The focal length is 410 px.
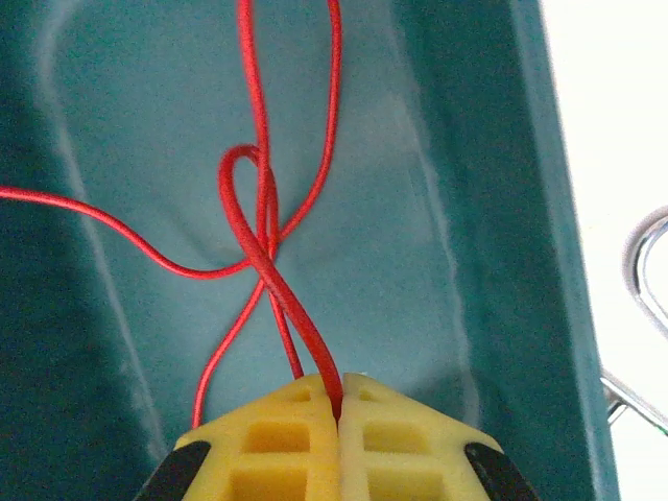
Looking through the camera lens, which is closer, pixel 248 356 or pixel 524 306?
pixel 524 306

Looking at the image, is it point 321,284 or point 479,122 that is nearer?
point 479,122

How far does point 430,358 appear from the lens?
0.500 ft

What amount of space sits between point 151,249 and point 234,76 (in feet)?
0.230

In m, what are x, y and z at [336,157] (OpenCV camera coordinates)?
(0.002, -0.033, 0.145)

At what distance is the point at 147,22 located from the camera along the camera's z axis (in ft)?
0.471

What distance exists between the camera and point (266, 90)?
14.4 centimetres

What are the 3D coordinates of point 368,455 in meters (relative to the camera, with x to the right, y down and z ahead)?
(0.006, 0.031, 0.061)

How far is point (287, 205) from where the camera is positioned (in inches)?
5.86

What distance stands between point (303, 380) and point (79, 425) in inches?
4.15

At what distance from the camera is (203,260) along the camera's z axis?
0.508ft

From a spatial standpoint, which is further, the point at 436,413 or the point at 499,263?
the point at 499,263

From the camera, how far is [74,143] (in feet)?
0.500

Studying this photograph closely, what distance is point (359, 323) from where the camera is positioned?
15.3 centimetres

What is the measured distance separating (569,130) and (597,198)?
0.026 m

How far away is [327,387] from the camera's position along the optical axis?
0.264ft

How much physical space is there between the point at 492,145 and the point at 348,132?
55mm

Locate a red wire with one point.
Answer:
(257, 230)
